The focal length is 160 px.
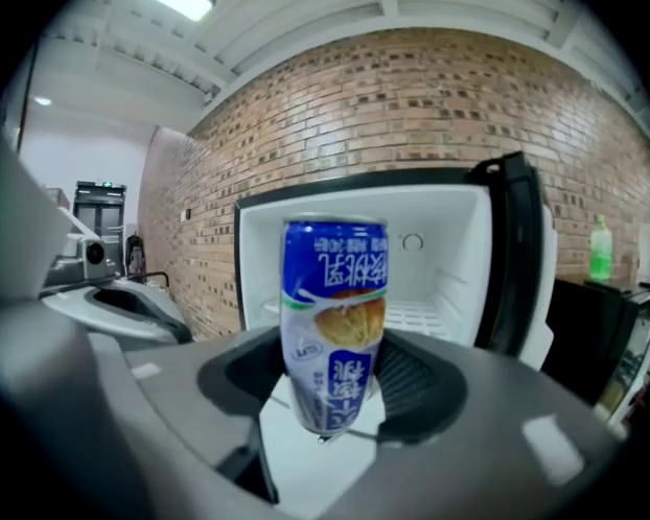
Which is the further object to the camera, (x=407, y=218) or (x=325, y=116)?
(x=325, y=116)

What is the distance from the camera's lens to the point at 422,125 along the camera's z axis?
41.2cm

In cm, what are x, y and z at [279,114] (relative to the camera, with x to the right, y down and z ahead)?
(-25.8, -80.3, 65.9)

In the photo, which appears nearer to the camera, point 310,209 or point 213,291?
point 310,209

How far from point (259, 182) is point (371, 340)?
0.889m

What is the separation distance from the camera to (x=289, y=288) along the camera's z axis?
0.215 feet

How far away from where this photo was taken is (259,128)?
2.373 feet

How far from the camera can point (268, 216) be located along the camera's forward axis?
283mm

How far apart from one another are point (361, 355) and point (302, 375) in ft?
0.105

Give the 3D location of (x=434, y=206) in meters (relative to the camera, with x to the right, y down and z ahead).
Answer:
(0.144, -0.070, 0.175)

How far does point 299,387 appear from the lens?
2.88 inches

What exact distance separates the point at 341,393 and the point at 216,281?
1.223 meters

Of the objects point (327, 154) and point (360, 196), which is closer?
point (360, 196)

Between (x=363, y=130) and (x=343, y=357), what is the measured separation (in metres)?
0.728

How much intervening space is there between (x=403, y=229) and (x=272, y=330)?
0.348m

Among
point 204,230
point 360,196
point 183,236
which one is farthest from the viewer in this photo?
point 183,236

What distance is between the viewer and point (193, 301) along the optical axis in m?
1.254

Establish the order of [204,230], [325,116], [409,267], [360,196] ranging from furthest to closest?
[204,230], [325,116], [409,267], [360,196]

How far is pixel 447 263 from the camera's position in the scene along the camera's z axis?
227 mm

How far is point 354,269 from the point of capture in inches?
2.36

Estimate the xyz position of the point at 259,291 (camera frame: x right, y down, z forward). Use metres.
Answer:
(-0.139, 0.069, 0.321)

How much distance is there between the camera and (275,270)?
359 mm

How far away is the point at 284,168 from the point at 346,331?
789 mm
